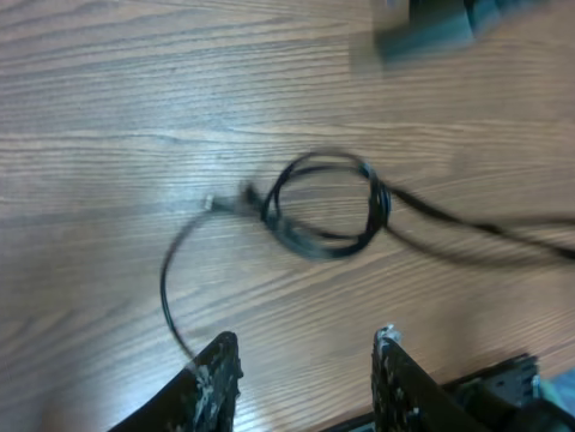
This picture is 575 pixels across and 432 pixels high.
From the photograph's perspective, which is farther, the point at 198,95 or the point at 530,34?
the point at 530,34

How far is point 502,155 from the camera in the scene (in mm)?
560

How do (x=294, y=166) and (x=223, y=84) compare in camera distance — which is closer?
(x=223, y=84)

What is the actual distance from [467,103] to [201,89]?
36.5cm

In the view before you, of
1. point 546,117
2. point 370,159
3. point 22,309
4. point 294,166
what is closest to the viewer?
point 22,309

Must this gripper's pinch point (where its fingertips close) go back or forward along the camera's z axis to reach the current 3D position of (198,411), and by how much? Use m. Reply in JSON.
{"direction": "back", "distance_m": 0.031}

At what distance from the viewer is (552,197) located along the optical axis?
0.61 meters

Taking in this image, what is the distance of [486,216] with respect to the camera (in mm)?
556

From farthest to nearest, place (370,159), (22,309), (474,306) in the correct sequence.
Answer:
(474,306), (370,159), (22,309)

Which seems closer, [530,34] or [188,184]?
[188,184]

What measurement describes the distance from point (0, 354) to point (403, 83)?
20.31 inches

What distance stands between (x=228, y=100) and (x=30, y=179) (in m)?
0.20

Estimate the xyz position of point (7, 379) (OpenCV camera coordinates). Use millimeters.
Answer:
(-250, 146, 361)

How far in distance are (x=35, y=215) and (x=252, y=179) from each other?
8.02 inches

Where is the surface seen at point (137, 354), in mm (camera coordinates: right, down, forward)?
(-150, 139, 398)

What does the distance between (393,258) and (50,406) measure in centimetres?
40.0

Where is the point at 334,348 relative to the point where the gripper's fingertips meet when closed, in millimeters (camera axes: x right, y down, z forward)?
(54, 129, 382)

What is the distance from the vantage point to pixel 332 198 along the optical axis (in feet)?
1.52

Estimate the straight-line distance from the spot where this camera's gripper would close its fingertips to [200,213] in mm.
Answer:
333

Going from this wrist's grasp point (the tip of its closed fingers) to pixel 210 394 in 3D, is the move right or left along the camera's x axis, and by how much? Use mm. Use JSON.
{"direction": "left", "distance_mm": 19}

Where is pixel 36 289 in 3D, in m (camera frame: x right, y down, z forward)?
(-0.227, 0.067, 0.365)

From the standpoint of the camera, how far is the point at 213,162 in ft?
1.36

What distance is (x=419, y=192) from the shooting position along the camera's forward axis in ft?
1.67

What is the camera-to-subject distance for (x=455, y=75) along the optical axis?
1.714 feet

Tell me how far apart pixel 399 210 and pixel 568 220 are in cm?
35.0

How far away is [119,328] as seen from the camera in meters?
0.39

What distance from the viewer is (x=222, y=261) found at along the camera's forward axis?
42.3 cm
